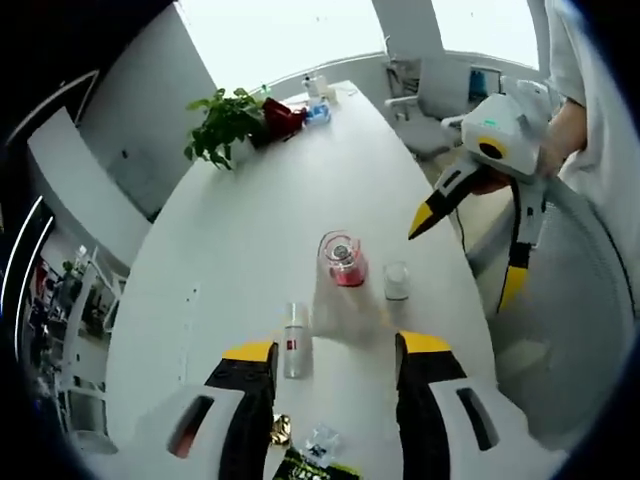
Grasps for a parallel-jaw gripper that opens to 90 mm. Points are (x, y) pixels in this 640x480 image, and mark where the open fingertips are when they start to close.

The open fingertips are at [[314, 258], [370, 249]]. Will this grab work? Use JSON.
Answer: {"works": true}

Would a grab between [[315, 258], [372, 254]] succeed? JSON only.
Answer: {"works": true}

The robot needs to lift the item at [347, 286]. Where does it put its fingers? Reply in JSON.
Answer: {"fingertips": [[301, 264], [378, 253]]}

